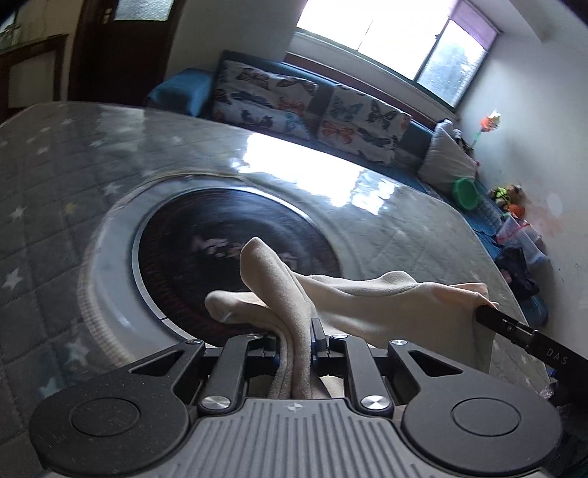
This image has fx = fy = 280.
Report the depth value at point (165,417). A rough figure will do. Write numbers in words.
Answer:
Five centimetres.
camera to point (522,211) distance pls
A rough figure will do. Write numbers in words.
Answer:
One hundred sixty-four centimetres.
How far is point (96,94) from me, looking through this camera? A rough figure will do. Write numbers in words.
Answer:
One hundred forty-six centimetres.
Tell me the distance between point (101,97) and point (96,94). A rough figure will do. Write numbers in words.
Answer:
Six centimetres.
Depth check: is point (358,86) in front of point (101,97) from the camera's point of view?
Answer:
No.
Distance, point (165,417) to point (269,175)? A rough figure will do. Write numbers in words.
Answer:
Forty centimetres.
